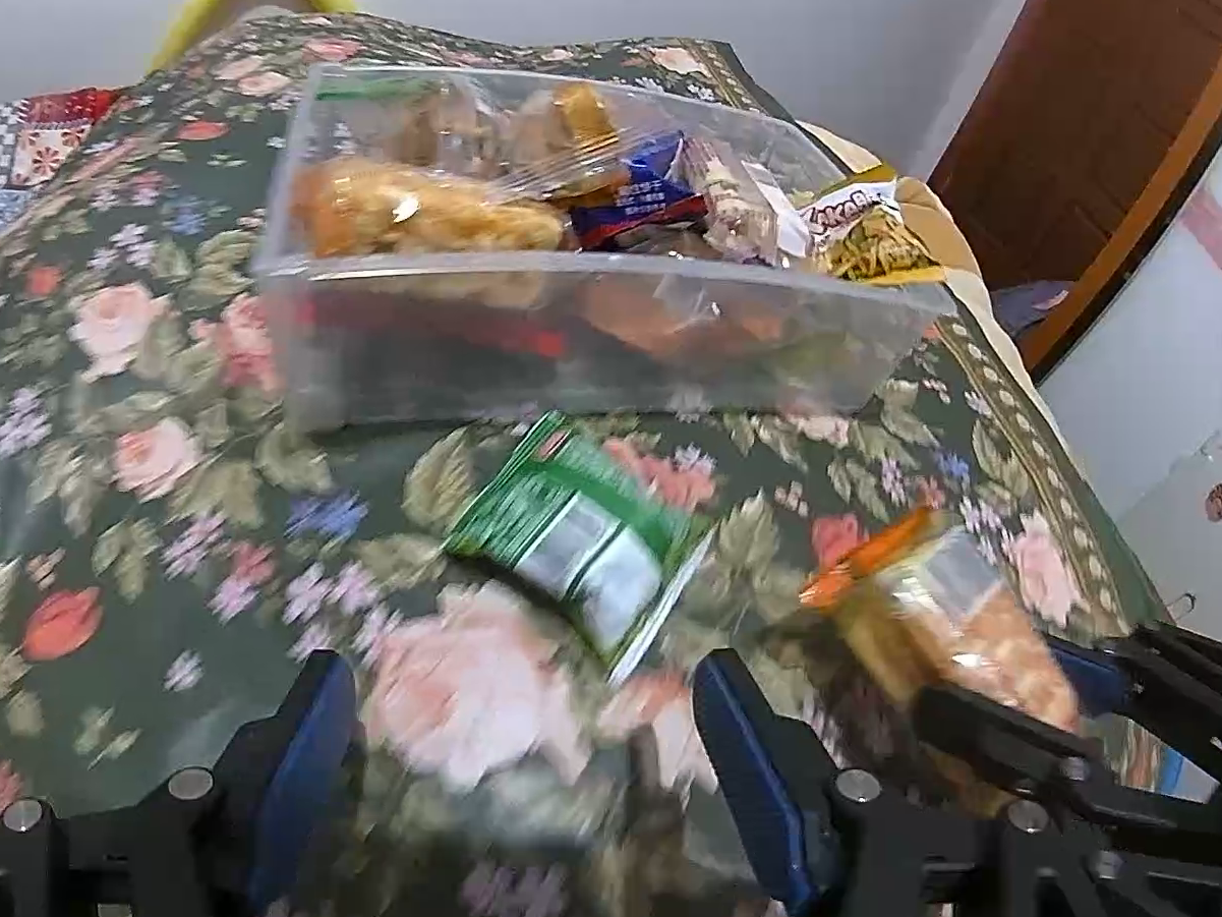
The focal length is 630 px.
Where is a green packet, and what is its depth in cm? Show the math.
Pixel: (563, 518)
Edges: (498, 473), (670, 609)
Span in pixels = √((670 − 498)² + (609 − 473)²) = 219 px
Real span ≈ 6.2 cm
Distance = focal length × real span / span in pixels = 630 × 6.2 / 219 = 17.8 cm
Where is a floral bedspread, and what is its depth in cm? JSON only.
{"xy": [94, 555], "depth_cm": 16.9}
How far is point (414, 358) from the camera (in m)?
0.181
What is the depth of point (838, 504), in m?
0.211
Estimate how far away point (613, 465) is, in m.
0.177
